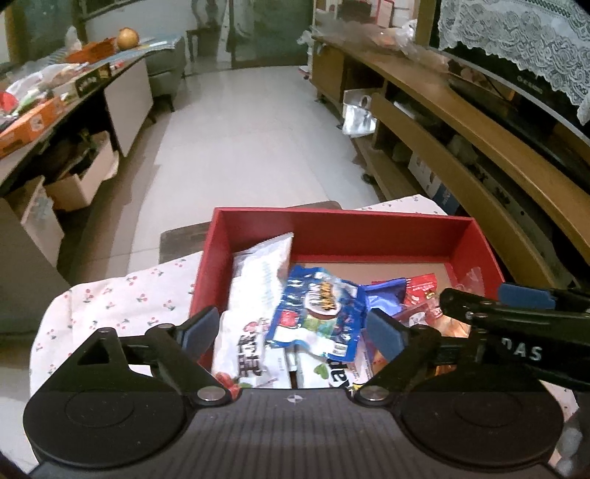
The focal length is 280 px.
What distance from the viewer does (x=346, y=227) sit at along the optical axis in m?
0.271

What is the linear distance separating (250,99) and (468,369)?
160.7 centimetres

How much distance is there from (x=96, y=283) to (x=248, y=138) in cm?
92.8

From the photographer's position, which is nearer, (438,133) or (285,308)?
(285,308)

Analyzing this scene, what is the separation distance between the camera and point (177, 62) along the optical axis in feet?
3.708

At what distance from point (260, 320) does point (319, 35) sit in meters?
1.387

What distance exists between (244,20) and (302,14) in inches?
19.75

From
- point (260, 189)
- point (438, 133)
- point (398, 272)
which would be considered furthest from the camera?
point (260, 189)

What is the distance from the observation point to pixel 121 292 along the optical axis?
257mm

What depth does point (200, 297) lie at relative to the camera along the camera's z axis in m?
0.197

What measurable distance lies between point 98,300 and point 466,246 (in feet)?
1.379

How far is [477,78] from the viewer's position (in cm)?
59.8

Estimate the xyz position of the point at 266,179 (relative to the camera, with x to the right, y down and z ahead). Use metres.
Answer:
(-0.089, -0.222, 0.865)

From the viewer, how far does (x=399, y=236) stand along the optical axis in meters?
0.281

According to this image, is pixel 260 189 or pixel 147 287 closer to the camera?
pixel 147 287

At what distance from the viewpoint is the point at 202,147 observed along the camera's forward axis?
3.291 feet

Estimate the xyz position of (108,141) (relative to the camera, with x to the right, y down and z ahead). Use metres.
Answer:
(-0.571, -0.331, 0.659)

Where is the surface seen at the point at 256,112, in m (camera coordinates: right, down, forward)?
(-0.191, -0.679, 1.243)

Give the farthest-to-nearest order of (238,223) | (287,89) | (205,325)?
(287,89)
(238,223)
(205,325)

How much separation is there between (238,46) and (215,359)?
2581mm

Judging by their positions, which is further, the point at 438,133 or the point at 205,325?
the point at 438,133

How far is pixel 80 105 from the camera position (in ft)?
1.513

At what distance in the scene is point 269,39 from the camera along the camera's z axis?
1897 mm
